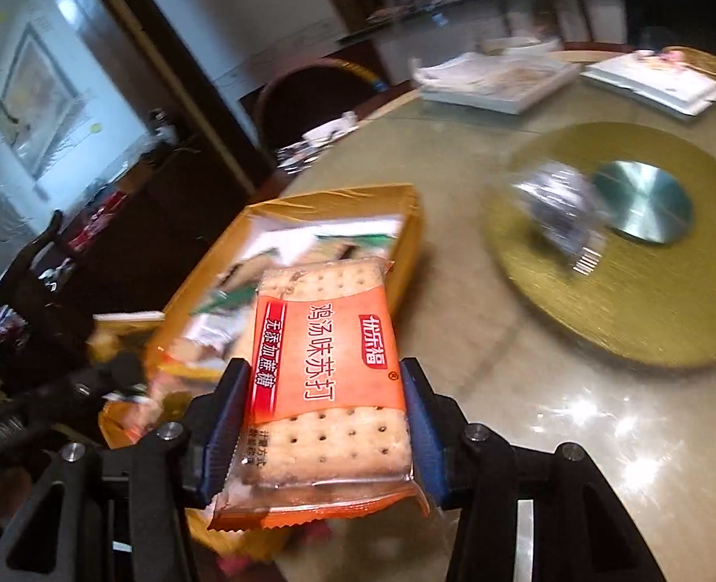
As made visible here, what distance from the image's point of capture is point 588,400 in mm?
178

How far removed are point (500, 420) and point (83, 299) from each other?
1076 mm

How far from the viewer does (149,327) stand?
170mm

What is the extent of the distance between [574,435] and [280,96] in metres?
1.751

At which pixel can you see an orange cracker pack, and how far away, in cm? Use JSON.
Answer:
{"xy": [324, 353], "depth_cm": 11.3}

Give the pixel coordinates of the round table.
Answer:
(601, 441)

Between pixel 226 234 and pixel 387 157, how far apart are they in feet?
0.846

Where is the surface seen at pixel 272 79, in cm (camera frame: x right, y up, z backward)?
(-40.4, 105.5, -142.7)

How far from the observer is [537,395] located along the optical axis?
19.9cm

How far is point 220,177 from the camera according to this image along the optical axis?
4.433 feet

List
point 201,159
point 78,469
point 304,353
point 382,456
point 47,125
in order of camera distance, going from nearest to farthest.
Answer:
point 78,469, point 382,456, point 304,353, point 47,125, point 201,159

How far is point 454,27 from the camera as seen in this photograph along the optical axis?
1100mm

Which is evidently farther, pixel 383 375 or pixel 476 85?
pixel 476 85

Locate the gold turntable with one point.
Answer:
(658, 315)

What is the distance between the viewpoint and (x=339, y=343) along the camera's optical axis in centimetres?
11.5

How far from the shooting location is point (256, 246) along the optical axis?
0.397 meters

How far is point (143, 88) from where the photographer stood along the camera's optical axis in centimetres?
105.1

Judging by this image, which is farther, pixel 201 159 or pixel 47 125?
pixel 201 159

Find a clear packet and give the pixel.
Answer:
[560, 215]

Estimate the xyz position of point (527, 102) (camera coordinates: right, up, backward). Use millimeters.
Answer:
(244, 257, -380)

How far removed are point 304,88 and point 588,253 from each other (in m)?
1.583
